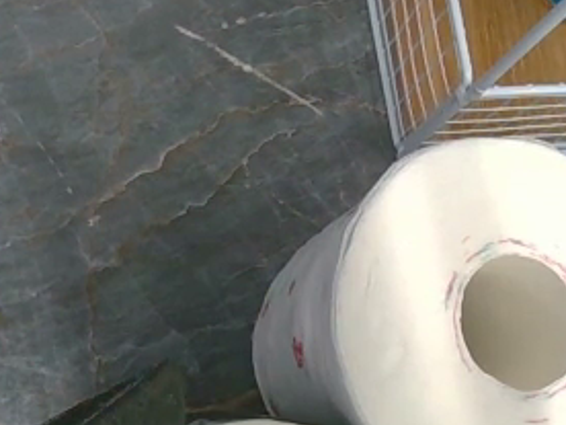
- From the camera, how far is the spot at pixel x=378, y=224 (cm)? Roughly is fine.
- Somewhere near 21 cm.
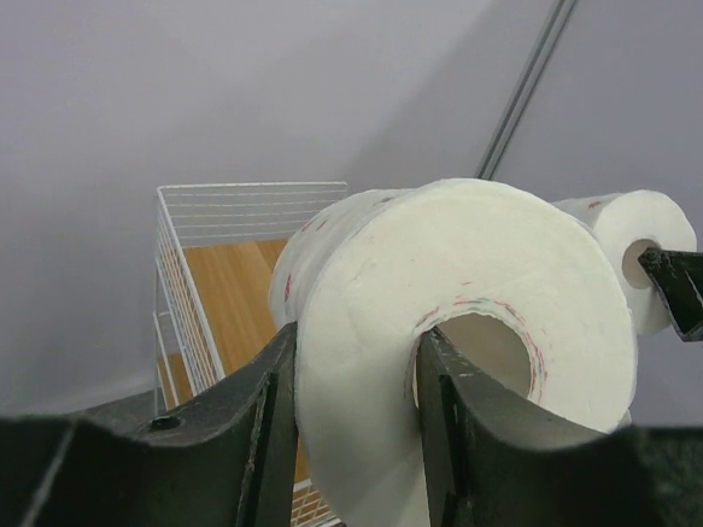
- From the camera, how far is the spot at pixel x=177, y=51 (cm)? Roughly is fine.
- Somewhere near 53 cm.
